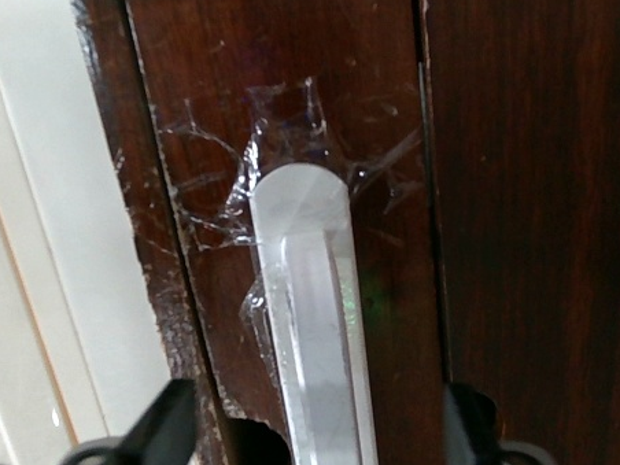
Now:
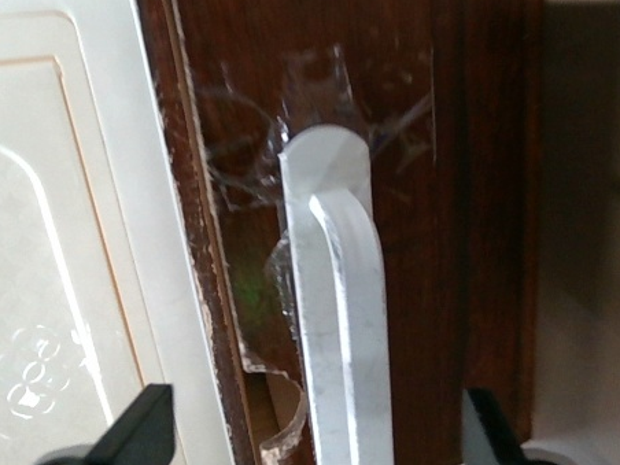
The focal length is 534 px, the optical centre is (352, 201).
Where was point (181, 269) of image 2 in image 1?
hidden
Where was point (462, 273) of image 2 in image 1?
[598, 437]
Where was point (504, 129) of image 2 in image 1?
out of view
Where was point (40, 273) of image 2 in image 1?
out of view
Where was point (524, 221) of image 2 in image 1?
out of view
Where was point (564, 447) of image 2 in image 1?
out of view
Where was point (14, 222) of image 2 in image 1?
out of view
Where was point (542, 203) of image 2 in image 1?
out of view
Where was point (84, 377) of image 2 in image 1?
out of view
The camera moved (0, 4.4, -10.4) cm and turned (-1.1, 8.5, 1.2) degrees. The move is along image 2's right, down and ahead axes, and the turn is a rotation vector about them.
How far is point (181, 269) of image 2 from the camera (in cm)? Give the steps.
Match in image 1: hidden, so can't triangulate
Depth by eye ≈ 29.0 cm
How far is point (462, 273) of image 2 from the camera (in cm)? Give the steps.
Match in image 1: (598, 437)
Lens distortion: small
With the camera's turn undone = (598, 437) rotated by (1.1, -8.5, -1.2) degrees = (510, 408)
Parallax in y = 408 − 273 = 135 px
Pixels from centre = 408 − 201 = 207 px
Depth = (focal length × move down − pixels from centre × move ahead) / parallax = (534 × 4.4 − 207 × (-10.4)) / 135 = (2349.6 − (-2152.8)) / 135 = 4502.4 / 135 = 33.4 cm
